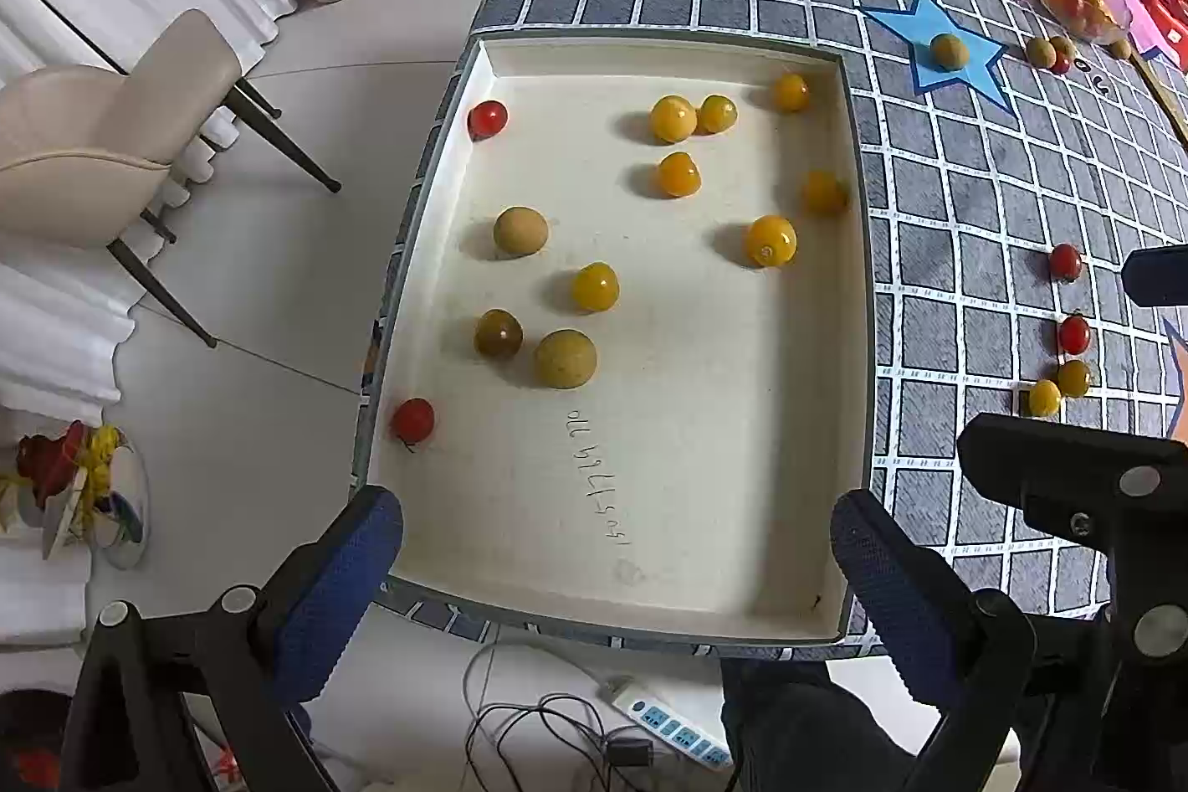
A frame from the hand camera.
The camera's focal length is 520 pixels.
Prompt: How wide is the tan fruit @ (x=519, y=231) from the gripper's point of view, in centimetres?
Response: 2.6 cm

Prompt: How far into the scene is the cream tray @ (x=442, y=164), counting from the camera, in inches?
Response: 9.6 in

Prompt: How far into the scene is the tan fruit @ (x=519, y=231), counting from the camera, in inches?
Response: 9.1 in

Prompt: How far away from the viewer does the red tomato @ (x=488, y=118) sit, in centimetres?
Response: 25.8 cm

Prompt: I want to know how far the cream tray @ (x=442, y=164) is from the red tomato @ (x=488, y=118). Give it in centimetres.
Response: 3.9 cm

